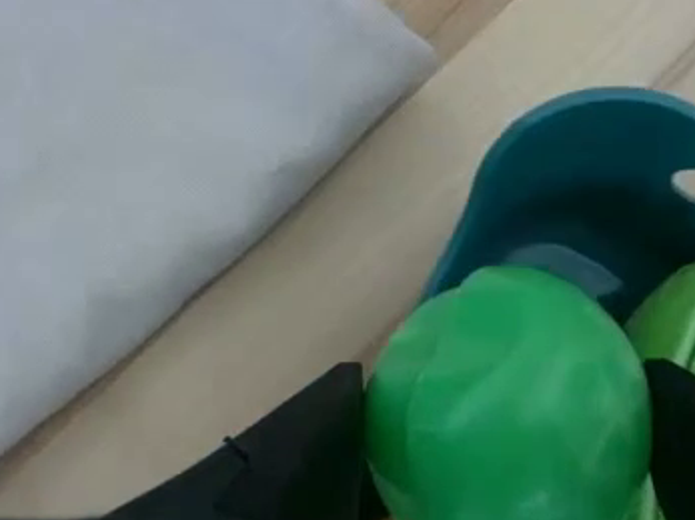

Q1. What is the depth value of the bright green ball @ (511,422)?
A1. ~7.6 centimeters

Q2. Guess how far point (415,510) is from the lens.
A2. ~8.1 centimeters

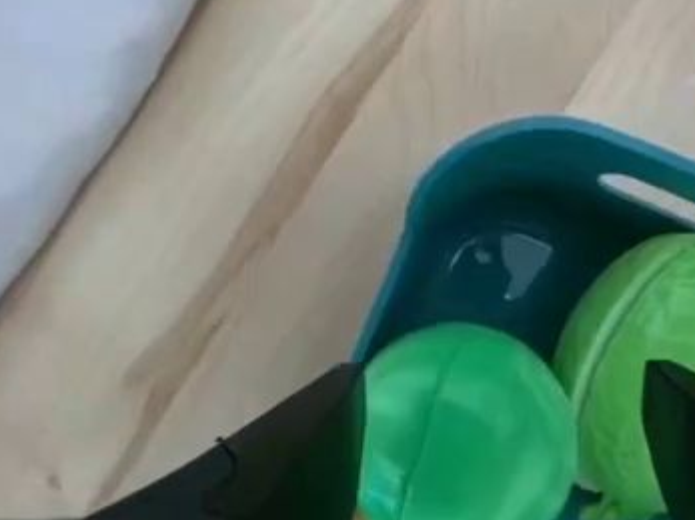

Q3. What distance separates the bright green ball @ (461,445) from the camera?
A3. ~10.9 centimeters

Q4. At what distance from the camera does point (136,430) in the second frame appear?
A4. ~17.0 centimeters

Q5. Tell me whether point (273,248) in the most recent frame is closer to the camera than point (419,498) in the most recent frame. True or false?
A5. False

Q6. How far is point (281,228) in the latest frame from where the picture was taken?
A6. ~16.8 centimeters

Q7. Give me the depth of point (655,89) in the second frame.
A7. ~16.3 centimeters

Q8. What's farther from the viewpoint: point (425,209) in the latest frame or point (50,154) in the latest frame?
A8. Point (50,154) in the latest frame

